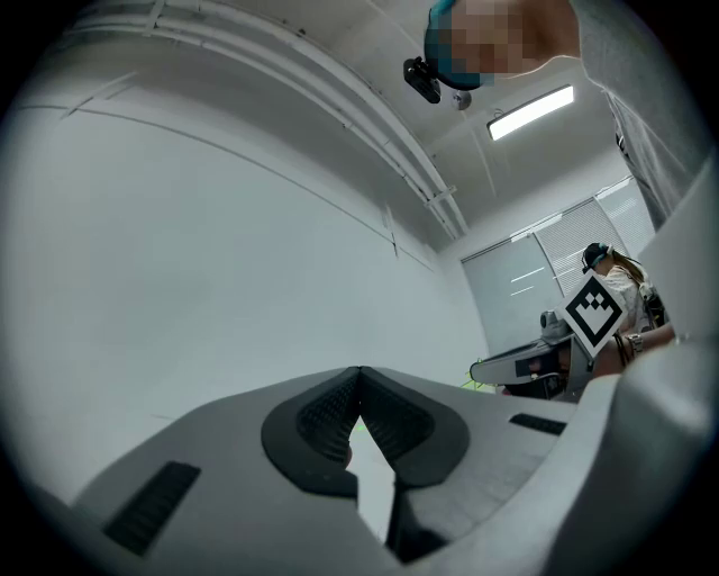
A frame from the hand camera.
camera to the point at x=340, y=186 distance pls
127.1 centimeters
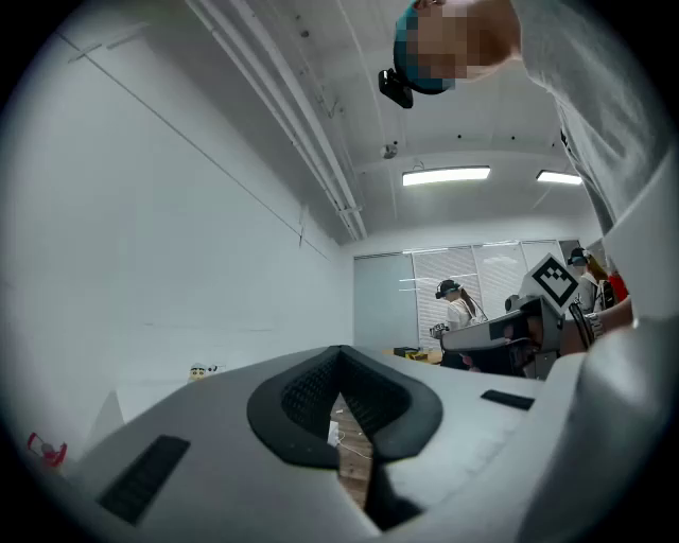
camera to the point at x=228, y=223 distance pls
100.2 centimeters
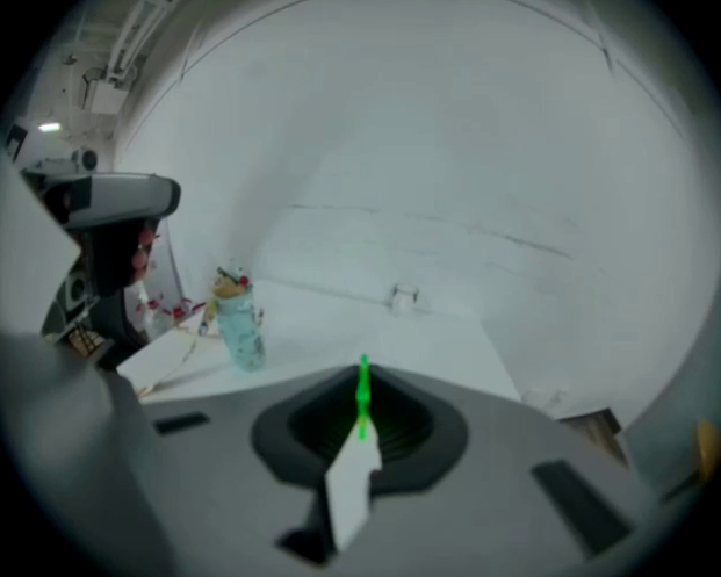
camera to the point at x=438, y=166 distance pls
40.8 centimeters
